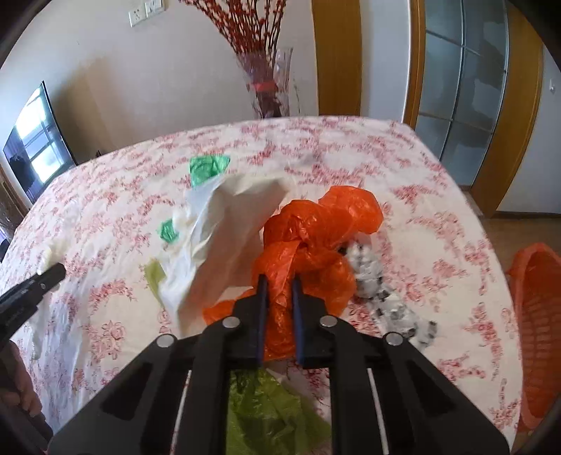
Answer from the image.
When you look at this photo, can you tell me which of the two, the spot at (401, 135) or the spot at (321, 323), is positioned farther away from the camera that took it?
=> The spot at (401, 135).
does the camera sit more than 0.5 m from the spot at (175, 119)
Reply YES or NO.
=> YES.
Now find how far the spot at (424, 260) is from the spot at (321, 323).
=> 0.139 m.
What distance is the spot at (424, 260) from the camera at?
=> 0.156 m.
What distance separates the spot at (105, 170) from the camera?
=> 0.359 m.
Tell me if the spot at (238, 81) is farther away than the spot at (168, 149). Reply YES or NO.
=> YES.
